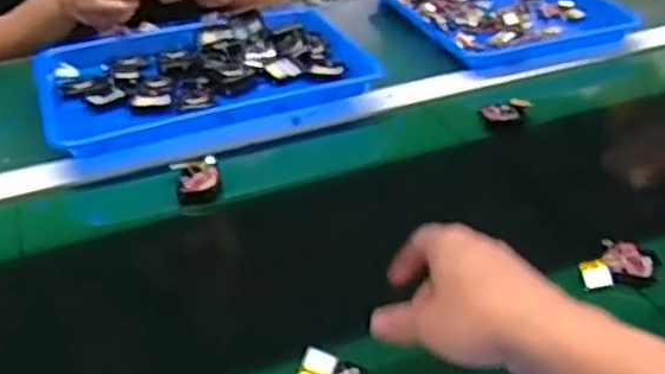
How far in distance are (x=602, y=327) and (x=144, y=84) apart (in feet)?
1.937

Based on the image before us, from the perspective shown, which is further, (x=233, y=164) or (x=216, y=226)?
(x=216, y=226)

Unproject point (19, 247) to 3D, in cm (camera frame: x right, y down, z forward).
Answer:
(-25.0, 4.9, 66.0)

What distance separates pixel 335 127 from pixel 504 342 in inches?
18.47

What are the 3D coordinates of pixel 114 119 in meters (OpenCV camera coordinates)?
(-0.206, -0.064, 0.775)

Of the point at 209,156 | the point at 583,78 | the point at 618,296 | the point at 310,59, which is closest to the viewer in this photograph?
the point at 618,296

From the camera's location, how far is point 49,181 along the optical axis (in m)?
0.730

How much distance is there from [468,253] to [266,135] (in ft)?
1.317

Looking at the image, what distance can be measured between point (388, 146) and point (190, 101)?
0.661ft

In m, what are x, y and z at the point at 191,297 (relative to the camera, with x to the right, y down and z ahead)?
(-0.208, 0.165, 1.209)

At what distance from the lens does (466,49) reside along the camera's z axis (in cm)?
89.4

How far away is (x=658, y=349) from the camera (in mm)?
346

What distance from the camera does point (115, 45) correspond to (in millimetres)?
908

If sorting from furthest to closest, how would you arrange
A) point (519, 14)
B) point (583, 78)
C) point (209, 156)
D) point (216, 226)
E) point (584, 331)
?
point (583, 78) > point (216, 226) > point (519, 14) > point (209, 156) > point (584, 331)

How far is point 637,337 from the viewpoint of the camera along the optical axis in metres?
0.354

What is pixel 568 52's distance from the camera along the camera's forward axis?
925 millimetres

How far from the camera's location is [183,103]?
2.625 ft

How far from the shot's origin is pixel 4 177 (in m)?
0.729

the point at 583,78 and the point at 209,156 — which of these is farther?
the point at 583,78

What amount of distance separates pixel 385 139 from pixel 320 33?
18.3cm

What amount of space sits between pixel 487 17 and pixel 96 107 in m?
0.472

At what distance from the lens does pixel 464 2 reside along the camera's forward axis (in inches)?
40.70
